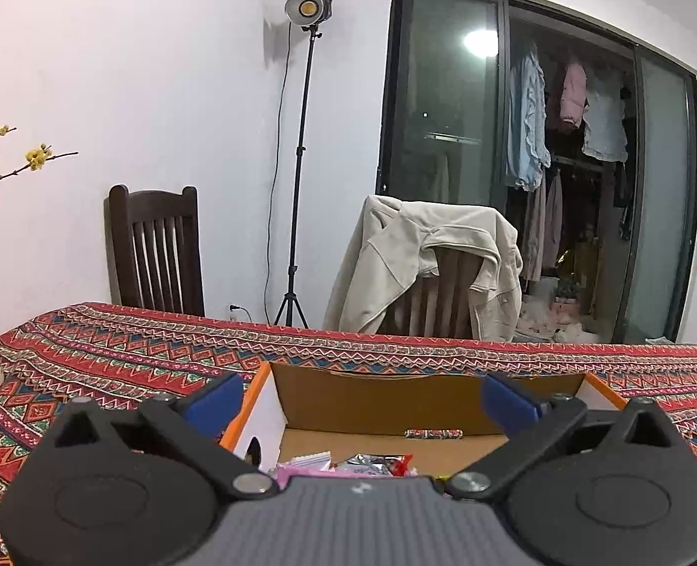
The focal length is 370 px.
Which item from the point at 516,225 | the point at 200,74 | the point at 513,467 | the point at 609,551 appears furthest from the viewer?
the point at 516,225

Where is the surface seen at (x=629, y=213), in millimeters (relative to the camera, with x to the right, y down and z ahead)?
(2486, -627, 2600)

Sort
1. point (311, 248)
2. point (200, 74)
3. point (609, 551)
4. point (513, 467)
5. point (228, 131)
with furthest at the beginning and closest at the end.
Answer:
point (311, 248)
point (228, 131)
point (200, 74)
point (513, 467)
point (609, 551)

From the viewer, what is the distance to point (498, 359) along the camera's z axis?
524mm

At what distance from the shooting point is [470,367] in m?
0.498

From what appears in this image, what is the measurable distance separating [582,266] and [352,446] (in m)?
3.886

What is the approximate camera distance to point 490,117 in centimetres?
179.7

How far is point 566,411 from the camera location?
83mm

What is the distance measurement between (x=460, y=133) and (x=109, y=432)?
208.7 cm

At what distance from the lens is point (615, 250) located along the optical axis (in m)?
2.898

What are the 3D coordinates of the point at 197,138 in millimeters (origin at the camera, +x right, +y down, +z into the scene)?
(-474, -449, 1038)

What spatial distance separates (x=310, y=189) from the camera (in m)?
1.722

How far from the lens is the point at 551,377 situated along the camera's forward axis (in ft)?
1.060

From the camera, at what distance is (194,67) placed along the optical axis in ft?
3.039

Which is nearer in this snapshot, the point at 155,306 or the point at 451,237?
the point at 155,306

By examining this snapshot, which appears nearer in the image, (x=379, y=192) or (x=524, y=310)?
(x=379, y=192)

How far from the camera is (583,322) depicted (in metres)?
2.976

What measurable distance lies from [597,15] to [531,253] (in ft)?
6.569

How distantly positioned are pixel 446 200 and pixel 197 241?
1.385m

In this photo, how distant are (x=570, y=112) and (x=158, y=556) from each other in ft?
9.341

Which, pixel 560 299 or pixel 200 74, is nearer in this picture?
pixel 200 74

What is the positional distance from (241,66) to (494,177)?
1359 millimetres

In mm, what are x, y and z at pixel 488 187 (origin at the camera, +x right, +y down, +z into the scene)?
(750, -517, 1877)
